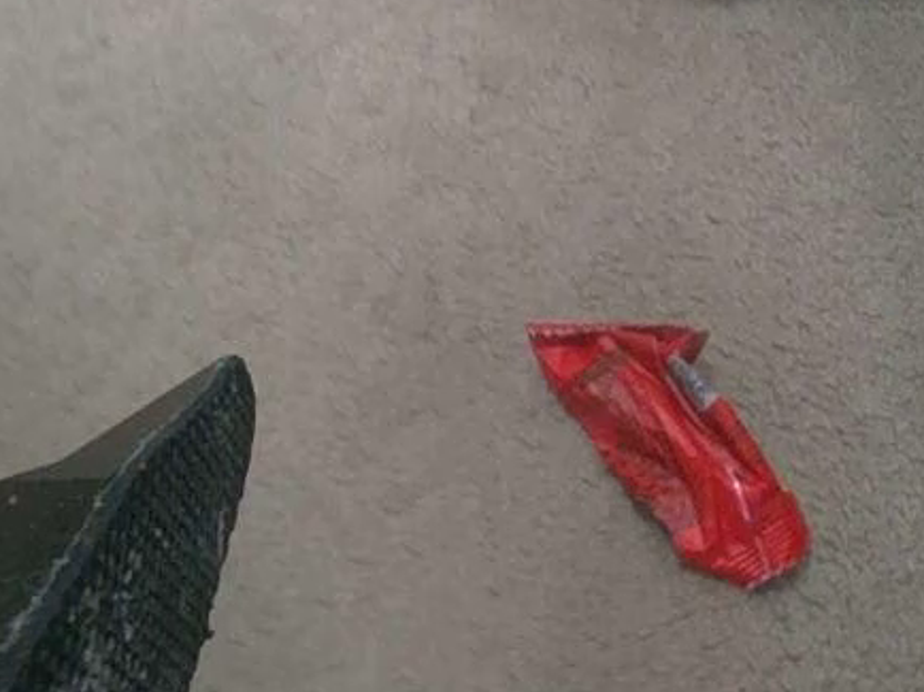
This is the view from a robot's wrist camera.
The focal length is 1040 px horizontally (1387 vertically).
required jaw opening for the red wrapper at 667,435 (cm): 3.2
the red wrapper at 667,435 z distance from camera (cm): 25.6
